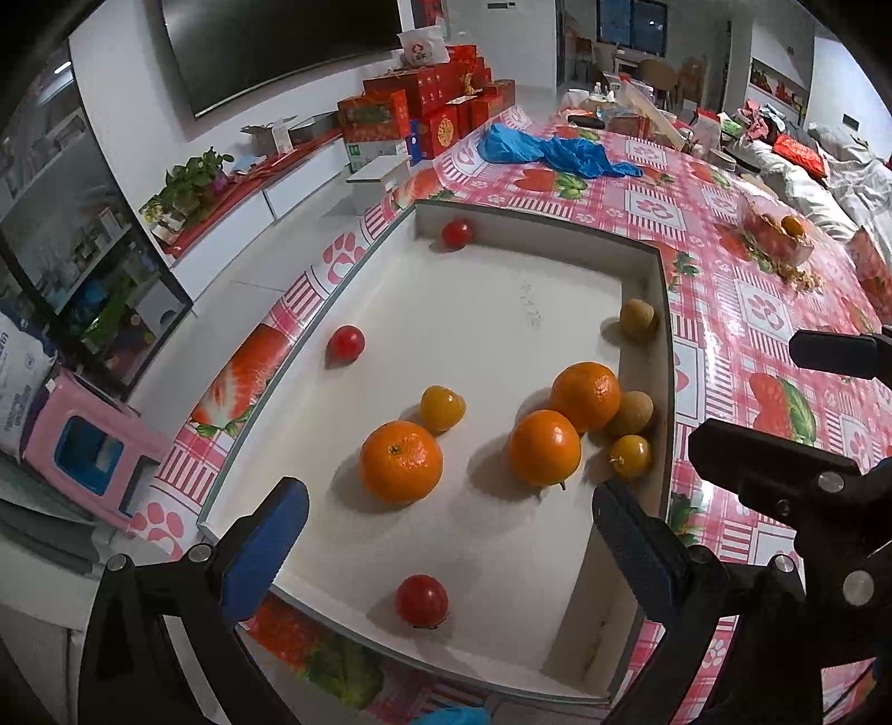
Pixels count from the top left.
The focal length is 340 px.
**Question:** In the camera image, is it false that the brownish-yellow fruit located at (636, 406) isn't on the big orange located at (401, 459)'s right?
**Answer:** yes

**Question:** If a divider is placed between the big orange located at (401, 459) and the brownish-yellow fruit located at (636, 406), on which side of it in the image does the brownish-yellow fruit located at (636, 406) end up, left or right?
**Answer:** right

